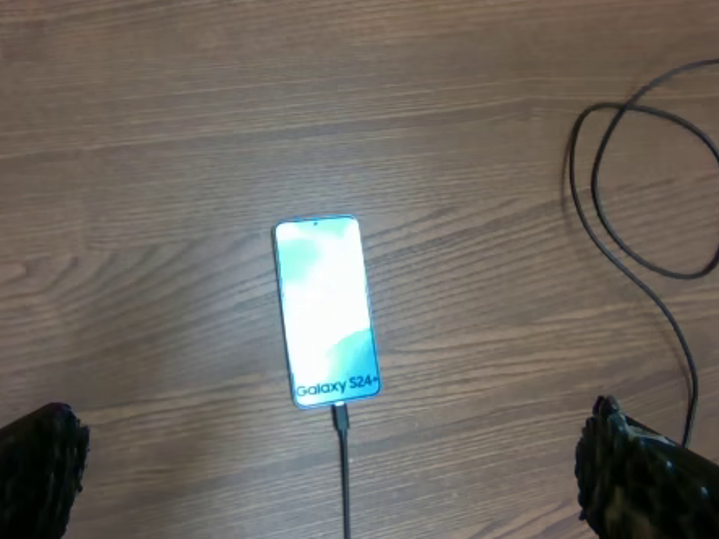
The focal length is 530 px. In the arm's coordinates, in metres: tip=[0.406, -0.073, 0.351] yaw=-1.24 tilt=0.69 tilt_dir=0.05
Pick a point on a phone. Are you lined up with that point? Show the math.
Phone: pixel (322, 268)
Going straight down, the gripper lands at: (238, 372)
Error right in the picture: about 0.068 m
Error up in the picture: about 0.089 m
Picture right, in the arm's axes = (cos(yaw), sin(yaw)) = (cos(-1.24), sin(-1.24)) = (0.325, -0.946)
Picture up, in the arm's axes = (-sin(yaw), cos(yaw)) = (0.946, 0.325)
Move = error right * picture right + error up * picture up = 0.068 * (0.325, -0.946) + 0.089 * (0.946, 0.325) = (0.106, -0.035) m
Target = tip + move = (0.406, -0.073) + (0.106, -0.035) = (0.512, -0.108) m
Distance to move = sqrt(0.106^2 + (-0.035)^2) = 0.112 m
Lined up (within 0.02 m)? 0.112 >= 0.02, so no
